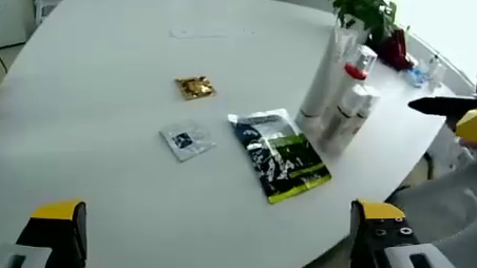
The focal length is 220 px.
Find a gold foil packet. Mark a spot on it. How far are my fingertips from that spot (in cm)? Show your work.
Where the fingertips would meet: pixel (211, 188), depth ≈ 12.4 cm
Gold foil packet: pixel (195, 88), depth ≈ 41.5 cm
Forward = object depth − fingertip depth = 41.5 − 12.4 = 29.1 cm
Right of the fingertips ≈ -3.4 cm
Down from the fingertips ≈ -7.7 cm
Distance = √(forward² + right² + down²) = √(29.1² + (-3.4)² + (-7.7)²) = 30.3 cm
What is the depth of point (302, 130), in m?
0.37
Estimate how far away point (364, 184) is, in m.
0.29
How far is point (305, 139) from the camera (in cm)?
34.5
